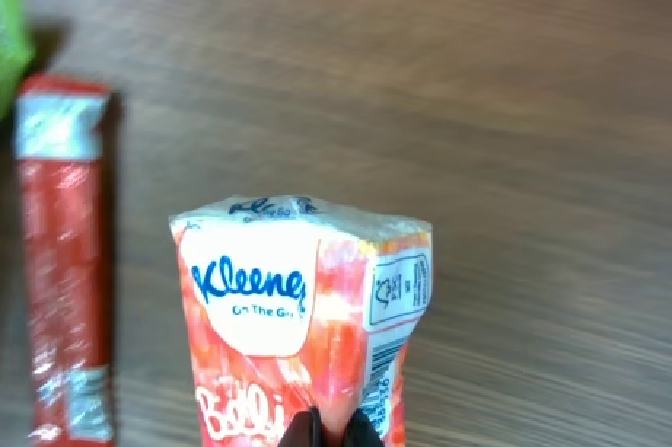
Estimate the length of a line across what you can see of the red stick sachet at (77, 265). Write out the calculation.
Real size ≈ 3.0 cm
Opposite edges: (27, 266), (104, 265)
Size in the image = √((104 - 27)² + (266 - 265)²) = 77 px
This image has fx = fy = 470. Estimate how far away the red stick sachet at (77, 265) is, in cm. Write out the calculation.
Distance = focal length · real size / size in the image = 470 · 3.0 / 77 = 18.3 cm
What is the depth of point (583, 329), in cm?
17.8
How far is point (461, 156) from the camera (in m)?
0.175
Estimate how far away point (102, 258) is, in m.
0.187
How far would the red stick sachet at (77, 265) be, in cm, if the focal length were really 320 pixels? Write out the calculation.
Distance = focal length · real size / size in the image = 320 · 3.0 / 77 = 12.5 cm
